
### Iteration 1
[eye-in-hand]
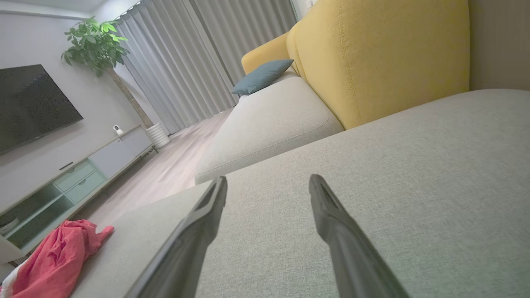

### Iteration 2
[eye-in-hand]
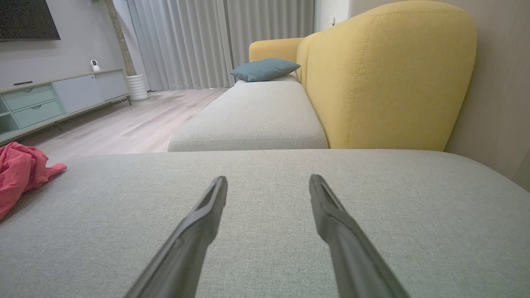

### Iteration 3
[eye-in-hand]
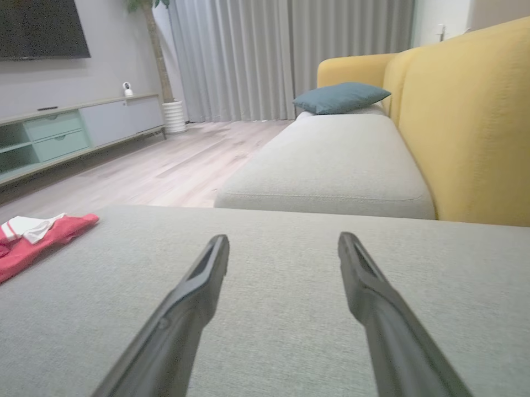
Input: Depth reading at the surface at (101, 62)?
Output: 2.87 m
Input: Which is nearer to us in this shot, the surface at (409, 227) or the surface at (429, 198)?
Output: The surface at (409, 227)
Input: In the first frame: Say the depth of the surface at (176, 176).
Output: 1.87 m
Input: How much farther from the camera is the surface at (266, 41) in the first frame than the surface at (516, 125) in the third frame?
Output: 2.94 m
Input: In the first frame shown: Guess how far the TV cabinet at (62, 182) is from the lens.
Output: 1.86 m
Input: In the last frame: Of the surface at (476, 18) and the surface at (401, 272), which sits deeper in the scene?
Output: The surface at (476, 18)
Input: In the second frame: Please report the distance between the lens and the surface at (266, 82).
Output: 1.54 m
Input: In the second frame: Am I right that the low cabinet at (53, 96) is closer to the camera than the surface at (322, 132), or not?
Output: No
